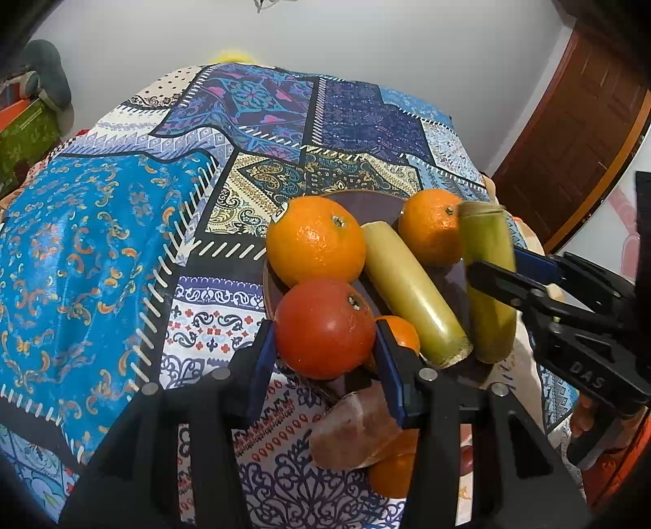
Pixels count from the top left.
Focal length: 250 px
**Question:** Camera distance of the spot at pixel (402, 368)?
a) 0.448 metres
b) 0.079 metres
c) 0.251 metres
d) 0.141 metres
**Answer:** b

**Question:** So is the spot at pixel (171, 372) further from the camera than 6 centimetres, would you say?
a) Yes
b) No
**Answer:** a

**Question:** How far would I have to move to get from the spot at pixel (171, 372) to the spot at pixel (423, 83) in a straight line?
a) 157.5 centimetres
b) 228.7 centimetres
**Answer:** a

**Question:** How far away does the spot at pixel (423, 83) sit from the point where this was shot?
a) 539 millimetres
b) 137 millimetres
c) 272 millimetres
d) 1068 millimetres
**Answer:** d

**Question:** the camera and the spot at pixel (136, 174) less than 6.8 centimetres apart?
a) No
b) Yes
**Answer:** a

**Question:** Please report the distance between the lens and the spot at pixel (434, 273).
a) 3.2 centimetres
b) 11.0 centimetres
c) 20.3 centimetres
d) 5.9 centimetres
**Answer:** c

